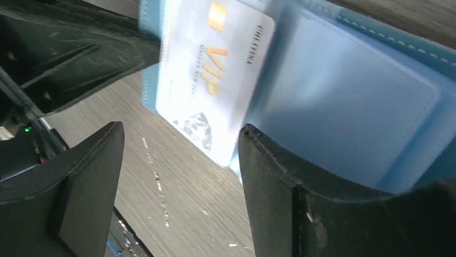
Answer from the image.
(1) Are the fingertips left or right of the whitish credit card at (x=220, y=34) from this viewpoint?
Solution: left
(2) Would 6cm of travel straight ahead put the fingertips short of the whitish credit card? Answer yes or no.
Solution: no
